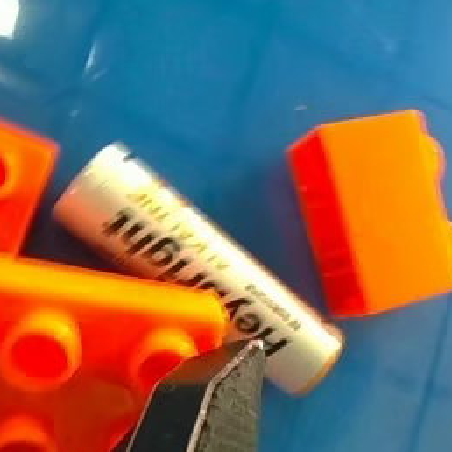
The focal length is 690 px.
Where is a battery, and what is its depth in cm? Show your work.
Position in the image: (118, 205)
Endpoints: (80, 174), (318, 379)
Span in pixels = sqrt((318 - 80)^2 + (379 - 174)^2) = 314 px
Physical span: about 4.6 cm
Depth = focal length * physical span / span in pixels = 690 * 4.6 / 314 = 10.1 cm
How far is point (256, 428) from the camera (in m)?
0.098
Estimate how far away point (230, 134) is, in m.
0.116
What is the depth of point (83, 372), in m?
0.085
